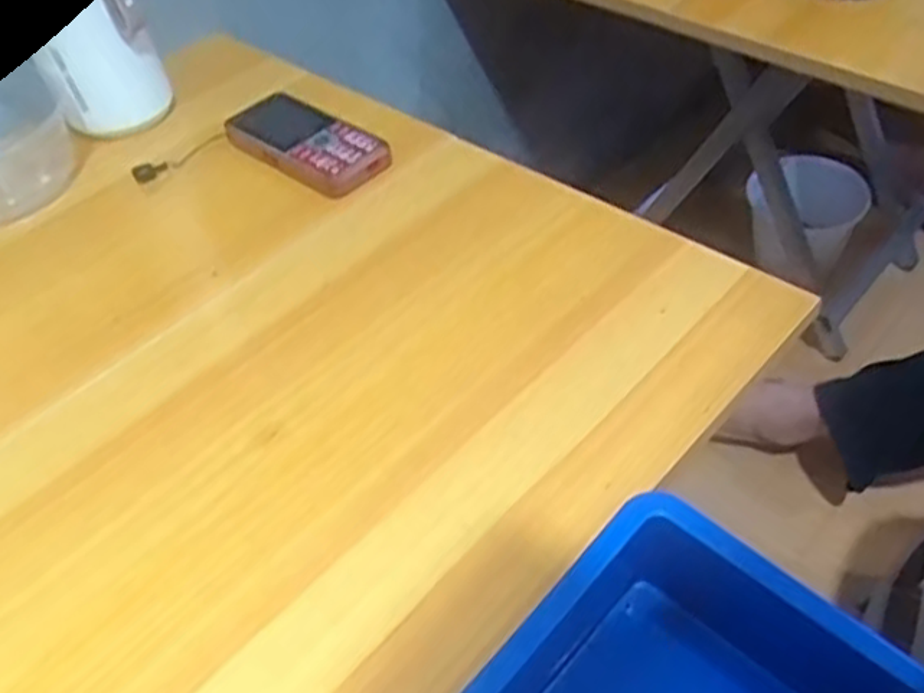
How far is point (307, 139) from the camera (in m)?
0.626
